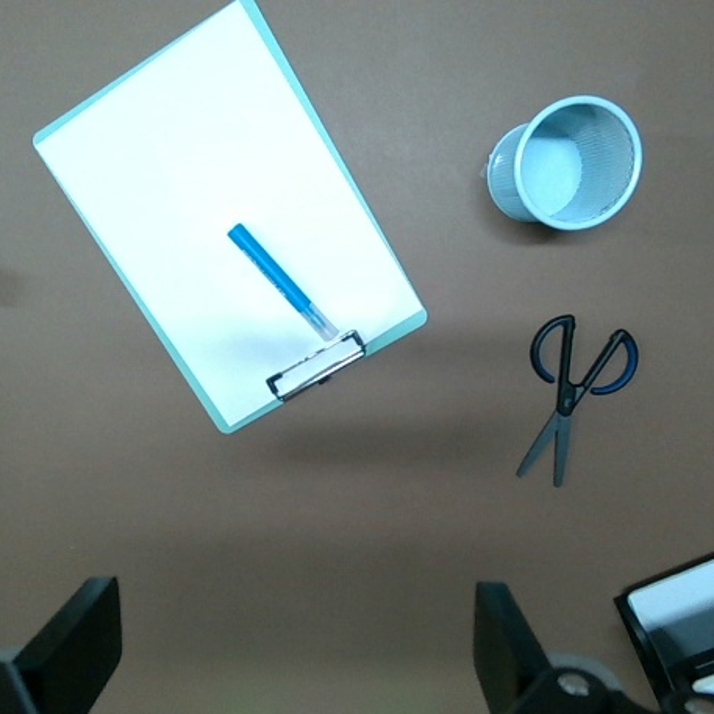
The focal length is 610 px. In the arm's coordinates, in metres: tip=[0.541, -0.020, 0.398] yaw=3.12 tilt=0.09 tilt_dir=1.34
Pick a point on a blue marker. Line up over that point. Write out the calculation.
Blue marker: pixel (239, 235)
Going straight down, the gripper lands at: (334, 355)
Error right in the picture ≈ -0.079 m
Error up in the picture ≈ 0.107 m
Picture right, in the arm's axes = (cos(yaw), sin(yaw)) = (cos(3.12), sin(3.12)) = (-1.000, 0.022)
Picture up, in the arm's axes = (-sin(yaw), cos(yaw)) = (-0.022, -1.000)
Move = error right × picture right + error up × picture up = -0.079 × (-1.000, 0.022) + 0.107 × (-0.022, -1.000) = (0.077, -0.109) m
Target = tip + move = (0.541, -0.020) + (0.077, -0.109) = (0.618, -0.129) m
Length of the move = √(0.077² + (-0.109)²) = 0.133 m
Lined up before moving (within 0.02 m)? 0.133 ≥ 0.02, so no
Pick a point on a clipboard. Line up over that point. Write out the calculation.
Clipboard: pixel (205, 141)
Going straight down, the gripper lands at: (334, 355)
Error right in the picture ≈ -0.107 m
Error up in the picture ≈ 0.186 m
Picture right, in the arm's axes = (cos(yaw), sin(yaw)) = (cos(3.12), sin(3.12)) = (-1.000, 0.022)
Picture up, in the arm's axes = (-sin(yaw), cos(yaw)) = (-0.022, -1.000)
Move = error right × picture right + error up × picture up = -0.107 × (-1.000, 0.022) + 0.186 × (-0.022, -1.000) = (0.103, -0.188) m
Target = tip + move = (0.541, -0.020) + (0.103, -0.188) = (0.644, -0.208) m
Length of the move = √(0.103² + (-0.188)²) = 0.214 m
Lined up before moving (within 0.02 m)? 0.214 ≥ 0.02, so no
